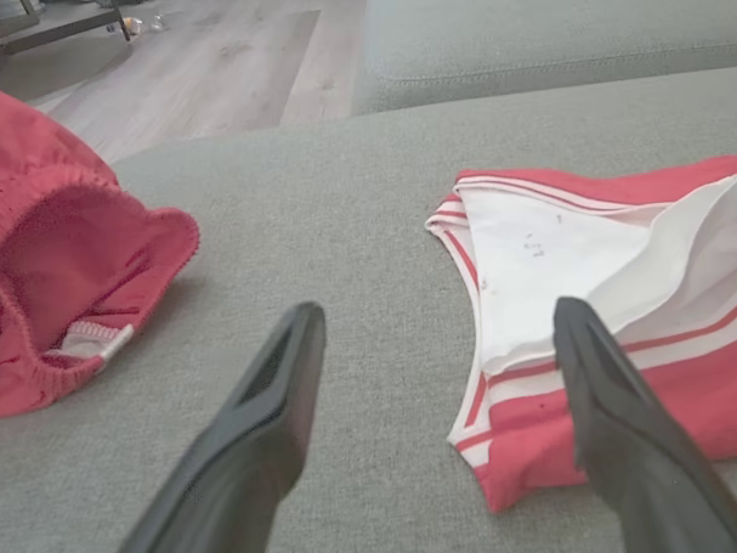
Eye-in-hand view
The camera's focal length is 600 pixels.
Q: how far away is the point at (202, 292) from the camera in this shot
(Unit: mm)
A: around 324 mm
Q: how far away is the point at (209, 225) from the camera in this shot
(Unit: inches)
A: around 15.0 in
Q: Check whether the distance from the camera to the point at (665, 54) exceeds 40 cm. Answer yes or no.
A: yes
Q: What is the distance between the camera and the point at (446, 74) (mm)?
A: around 655 mm
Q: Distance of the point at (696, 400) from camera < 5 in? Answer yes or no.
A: no
